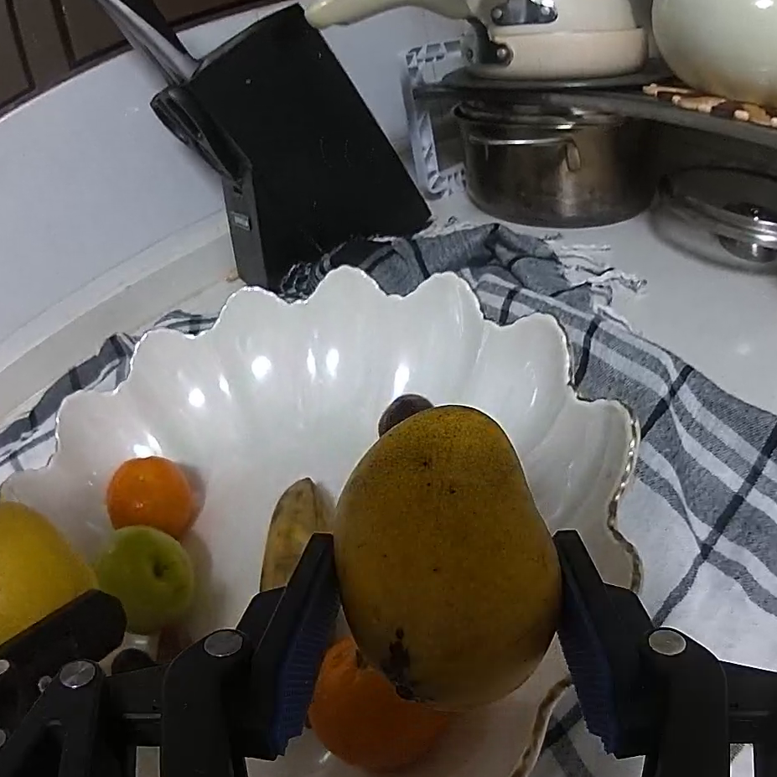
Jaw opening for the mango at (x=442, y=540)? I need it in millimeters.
45 mm
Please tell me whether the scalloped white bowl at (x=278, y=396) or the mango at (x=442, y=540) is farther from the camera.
The scalloped white bowl
